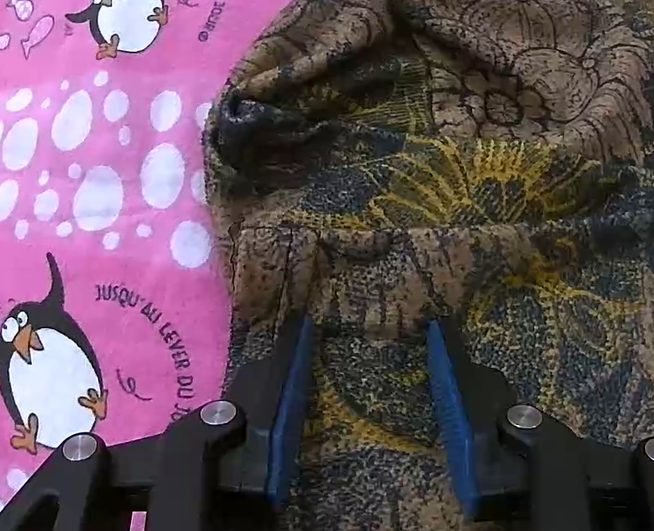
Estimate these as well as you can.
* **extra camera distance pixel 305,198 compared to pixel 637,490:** 6.5cm
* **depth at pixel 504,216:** 12.1cm
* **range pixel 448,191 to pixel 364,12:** 6.4cm
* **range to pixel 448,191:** 12.5cm
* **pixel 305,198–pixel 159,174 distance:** 5.4cm
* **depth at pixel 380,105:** 13.8cm
